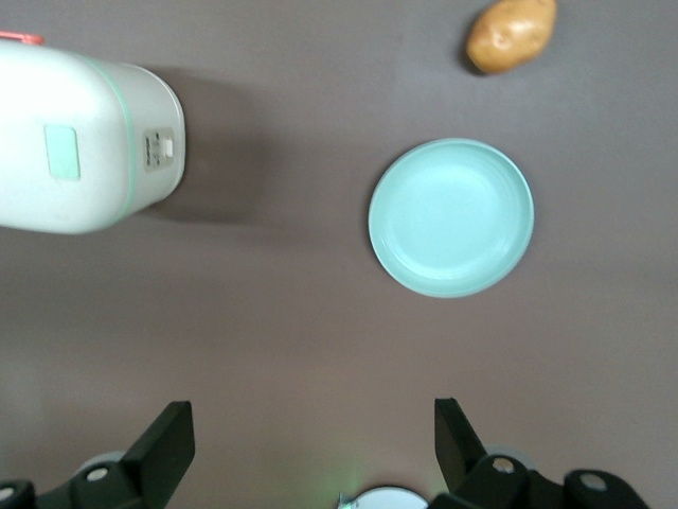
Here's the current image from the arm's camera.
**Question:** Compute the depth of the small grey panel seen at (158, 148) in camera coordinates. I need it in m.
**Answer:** 0.425 meters

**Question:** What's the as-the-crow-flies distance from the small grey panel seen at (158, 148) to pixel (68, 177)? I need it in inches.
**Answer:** 3.9 inches

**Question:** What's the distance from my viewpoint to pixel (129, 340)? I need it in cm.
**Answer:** 62.1 centimeters

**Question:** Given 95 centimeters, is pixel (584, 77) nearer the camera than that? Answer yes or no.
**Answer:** Yes

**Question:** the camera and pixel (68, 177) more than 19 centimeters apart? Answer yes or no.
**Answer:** Yes

